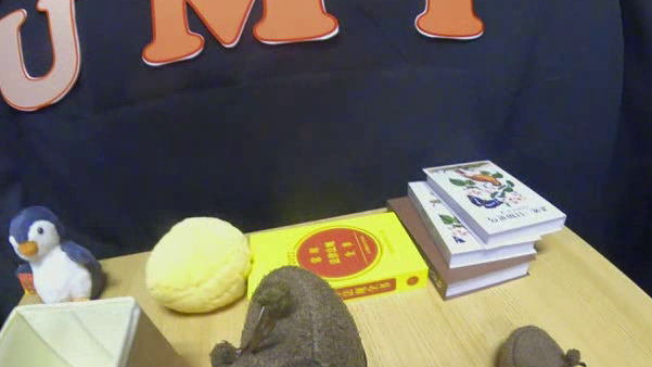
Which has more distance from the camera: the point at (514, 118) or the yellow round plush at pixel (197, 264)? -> the point at (514, 118)
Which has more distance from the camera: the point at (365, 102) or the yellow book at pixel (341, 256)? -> the point at (365, 102)
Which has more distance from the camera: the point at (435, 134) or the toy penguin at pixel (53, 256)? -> the point at (435, 134)
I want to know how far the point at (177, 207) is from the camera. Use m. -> roughly 0.712 m
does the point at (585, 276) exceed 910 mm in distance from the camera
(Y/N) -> N
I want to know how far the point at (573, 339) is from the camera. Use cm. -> roughly 34.2 cm
